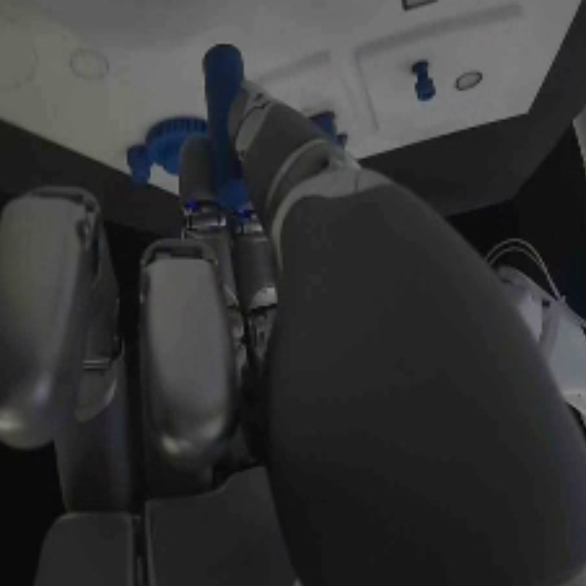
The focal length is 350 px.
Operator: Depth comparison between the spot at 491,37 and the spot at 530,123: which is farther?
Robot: The spot at 530,123.
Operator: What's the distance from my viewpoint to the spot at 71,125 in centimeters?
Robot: 21.3 centimetres.
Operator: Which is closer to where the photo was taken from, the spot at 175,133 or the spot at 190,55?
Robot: The spot at 190,55.
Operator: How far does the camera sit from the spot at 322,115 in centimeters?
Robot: 25.1 centimetres.
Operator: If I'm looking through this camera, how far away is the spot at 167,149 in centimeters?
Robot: 24.7 centimetres.
